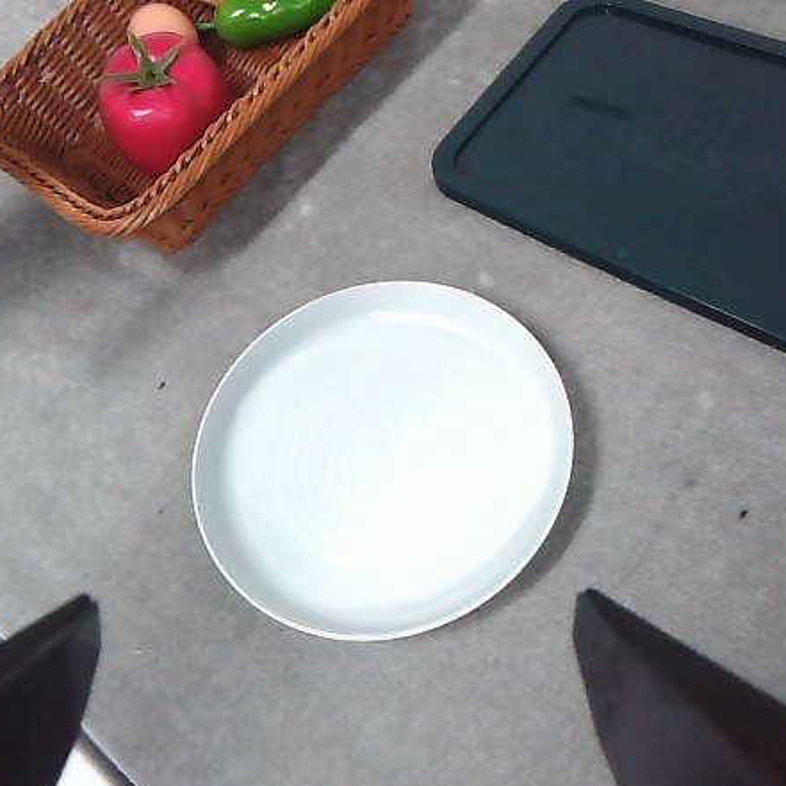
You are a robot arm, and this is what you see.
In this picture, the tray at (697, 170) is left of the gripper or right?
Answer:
right
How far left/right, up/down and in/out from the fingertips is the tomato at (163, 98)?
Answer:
left: 4.0in; up: 3.1in; forward: 15.8in
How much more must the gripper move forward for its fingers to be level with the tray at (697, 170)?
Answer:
approximately 12.9in
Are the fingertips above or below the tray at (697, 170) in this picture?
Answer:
below
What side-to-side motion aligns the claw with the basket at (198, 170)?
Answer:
left: 3.0in
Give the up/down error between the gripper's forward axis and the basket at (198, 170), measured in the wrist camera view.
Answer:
up: 1.7in
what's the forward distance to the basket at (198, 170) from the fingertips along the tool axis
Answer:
approximately 14.0in
